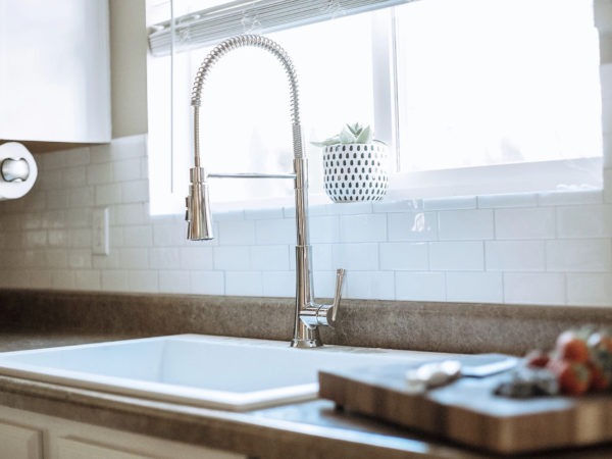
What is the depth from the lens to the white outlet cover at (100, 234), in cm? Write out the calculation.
Opposite edges: (100, 206), (100, 255)
Physical span across the line of sight ≈ 14.6 cm
Span in pixels = 255 − 206 = 49 px
Focal length ≈ 880 px
Distance = focal length × physical span ÷ span in pixels = 880 × 14.6 ÷ 49 = 262.2 cm
